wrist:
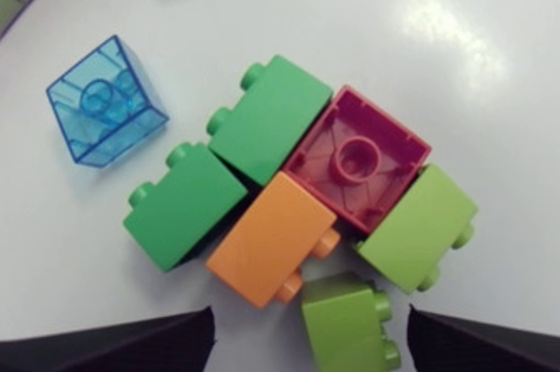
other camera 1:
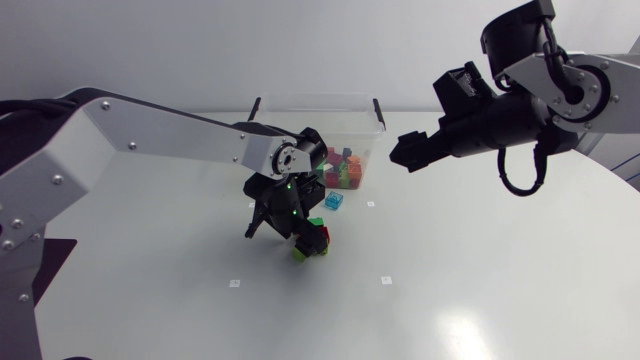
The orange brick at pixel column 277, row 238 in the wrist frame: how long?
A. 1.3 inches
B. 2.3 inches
A. 1.3 inches
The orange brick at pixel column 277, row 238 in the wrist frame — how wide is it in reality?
0.7 inches
